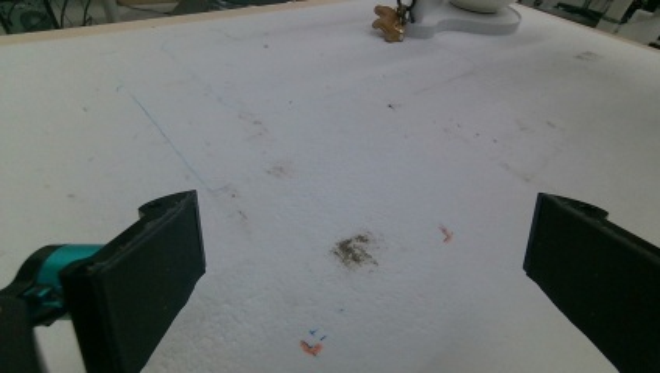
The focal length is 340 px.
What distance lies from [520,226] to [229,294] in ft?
0.56

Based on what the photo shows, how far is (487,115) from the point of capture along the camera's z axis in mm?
299

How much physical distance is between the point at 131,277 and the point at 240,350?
0.09 m

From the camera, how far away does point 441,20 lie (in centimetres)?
44.4

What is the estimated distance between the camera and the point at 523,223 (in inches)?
8.13

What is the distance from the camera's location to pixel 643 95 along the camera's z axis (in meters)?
0.37

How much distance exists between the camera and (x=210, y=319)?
0.470 ft

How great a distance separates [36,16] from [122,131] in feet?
4.87

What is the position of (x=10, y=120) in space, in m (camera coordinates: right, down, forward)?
(-0.213, -0.044, 0.224)

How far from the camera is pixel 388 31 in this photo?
40.2cm

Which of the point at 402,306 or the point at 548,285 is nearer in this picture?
the point at 548,285

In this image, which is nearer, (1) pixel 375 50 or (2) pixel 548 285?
(2) pixel 548 285

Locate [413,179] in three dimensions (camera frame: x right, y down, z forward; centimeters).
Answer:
(5.5, -0.5, 22.5)

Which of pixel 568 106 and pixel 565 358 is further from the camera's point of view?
pixel 568 106

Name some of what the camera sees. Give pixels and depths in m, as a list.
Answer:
- stand (467, 24): 0.458 m
- small brown stain (354, 249): 0.178 m

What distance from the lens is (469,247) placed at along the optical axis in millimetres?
187

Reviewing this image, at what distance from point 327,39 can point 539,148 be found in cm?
24.8

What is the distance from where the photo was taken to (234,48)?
34.0 cm
